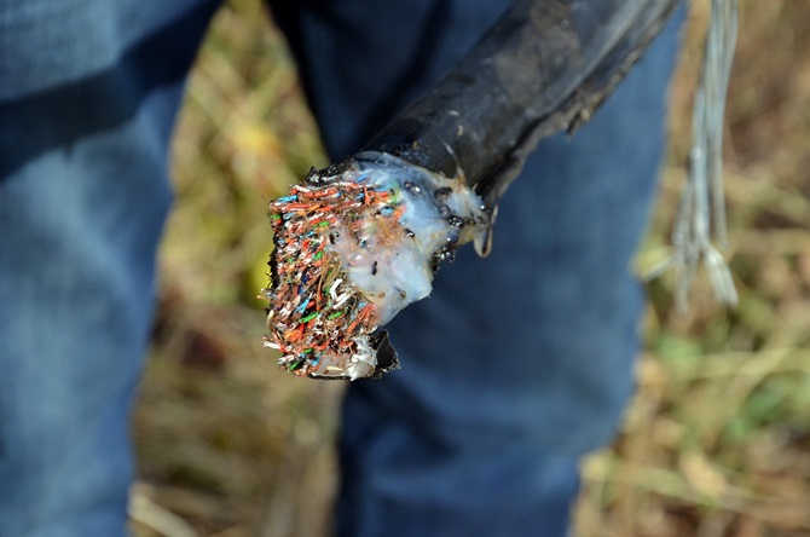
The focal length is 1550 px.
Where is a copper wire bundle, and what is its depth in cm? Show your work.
Position in the image: (358, 259)
Edges: (281, 363), (426, 169)
Size in pixels = √((426 − 281)² + (363 − 169)²) = 242 px
Physical size ≈ 8.5 cm
Depth = focal length × physical size ÷ size in pixels = 1550 × 8.5 ÷ 242 = 54.4 cm
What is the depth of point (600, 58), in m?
0.627
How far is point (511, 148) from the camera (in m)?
0.590
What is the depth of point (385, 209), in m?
0.541
